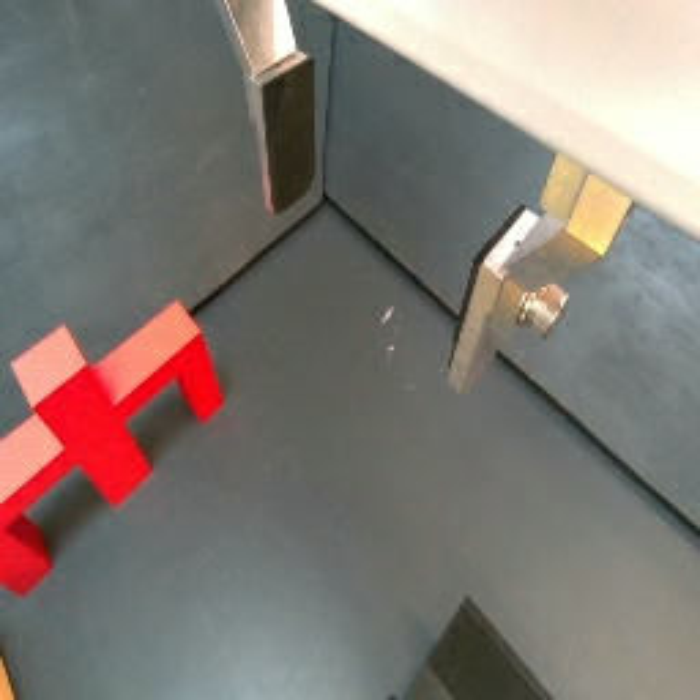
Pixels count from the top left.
[request] Along the viewing direction, how far away is point (77, 408), in inches? Number only.
[reply] 9.4
[request] is point (663, 449) further away than 19 inches from cam
Write 1 for yes and 0 for no.
[reply] 0
[request] From where this photo was taken, how far away is point (441, 113), in inches? Number only.
[reply] 14.8
[request] What's the distance from my viewpoint to point (597, 154), in inches? Number only.
[reply] 2.5
